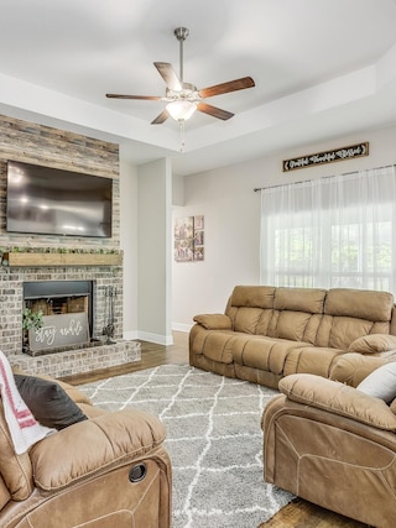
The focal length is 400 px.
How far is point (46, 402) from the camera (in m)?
1.52
